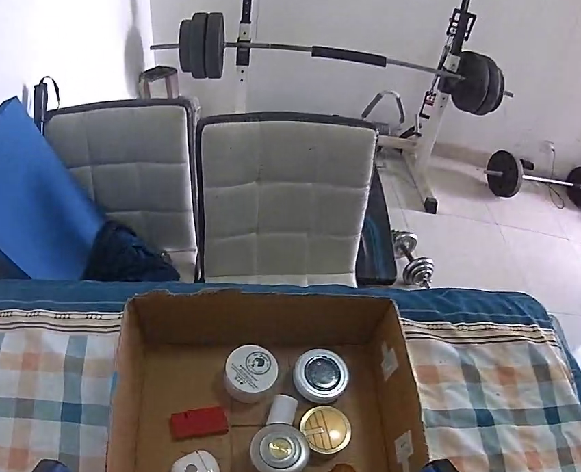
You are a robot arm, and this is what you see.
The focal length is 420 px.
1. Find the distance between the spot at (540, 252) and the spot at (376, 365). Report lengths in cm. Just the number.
195.8
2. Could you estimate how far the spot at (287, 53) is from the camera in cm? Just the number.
199.7
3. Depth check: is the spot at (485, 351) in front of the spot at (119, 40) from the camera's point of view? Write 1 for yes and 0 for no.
1
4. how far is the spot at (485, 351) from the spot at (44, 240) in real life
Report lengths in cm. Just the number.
87.7
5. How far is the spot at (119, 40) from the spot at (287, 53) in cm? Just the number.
83.4
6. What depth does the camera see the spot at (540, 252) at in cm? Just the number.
204.0
